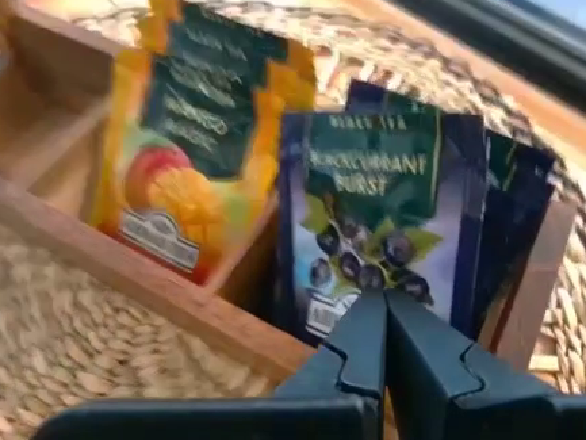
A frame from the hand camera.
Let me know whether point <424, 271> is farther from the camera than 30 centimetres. nope
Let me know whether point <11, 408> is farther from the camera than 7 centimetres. yep
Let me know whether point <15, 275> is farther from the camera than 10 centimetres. yep
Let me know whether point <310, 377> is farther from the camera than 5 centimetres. yep
